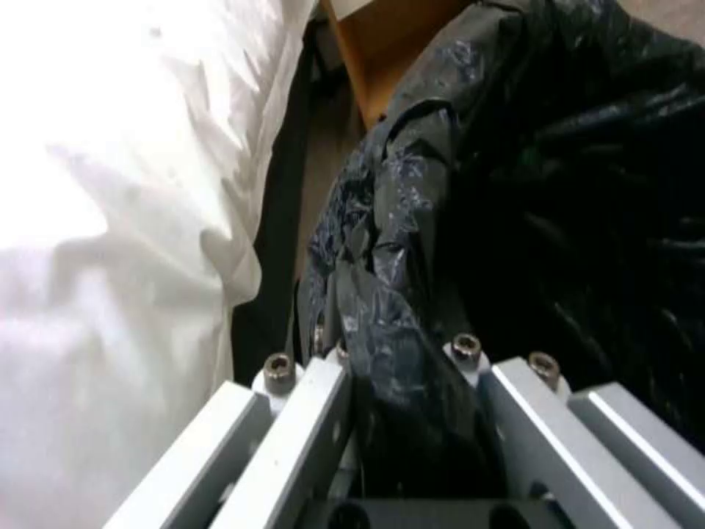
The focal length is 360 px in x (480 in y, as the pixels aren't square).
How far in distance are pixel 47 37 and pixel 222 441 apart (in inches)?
12.65

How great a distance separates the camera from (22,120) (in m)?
0.21

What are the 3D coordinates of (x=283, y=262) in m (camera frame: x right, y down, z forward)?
(-0.103, -0.001, 0.557)

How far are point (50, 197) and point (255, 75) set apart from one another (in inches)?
12.68

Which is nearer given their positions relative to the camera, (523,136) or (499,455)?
(499,455)

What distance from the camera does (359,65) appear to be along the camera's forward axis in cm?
100.5

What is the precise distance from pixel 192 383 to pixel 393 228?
199 millimetres

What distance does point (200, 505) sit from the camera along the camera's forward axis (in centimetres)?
6.9

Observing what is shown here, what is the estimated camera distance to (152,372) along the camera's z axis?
21.8 centimetres

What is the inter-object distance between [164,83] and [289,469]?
323 millimetres

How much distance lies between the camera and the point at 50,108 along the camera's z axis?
0.23m

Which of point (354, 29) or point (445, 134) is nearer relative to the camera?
point (445, 134)

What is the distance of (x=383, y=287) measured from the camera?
96 millimetres

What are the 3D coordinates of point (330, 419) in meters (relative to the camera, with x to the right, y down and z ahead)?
(-0.005, 0.027, 0.082)

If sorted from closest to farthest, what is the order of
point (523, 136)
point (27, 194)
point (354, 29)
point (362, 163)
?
point (362, 163)
point (523, 136)
point (27, 194)
point (354, 29)

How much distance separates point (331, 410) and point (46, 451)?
15.9 centimetres

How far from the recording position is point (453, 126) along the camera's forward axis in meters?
0.12

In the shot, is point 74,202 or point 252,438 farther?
point 74,202

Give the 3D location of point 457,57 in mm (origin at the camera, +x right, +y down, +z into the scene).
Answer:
(40, -57, 133)

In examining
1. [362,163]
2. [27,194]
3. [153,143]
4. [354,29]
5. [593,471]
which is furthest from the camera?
[354,29]

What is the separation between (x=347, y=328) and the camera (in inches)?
3.77

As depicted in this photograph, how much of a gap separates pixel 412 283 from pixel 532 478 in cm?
4.4

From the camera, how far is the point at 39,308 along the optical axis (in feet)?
0.58
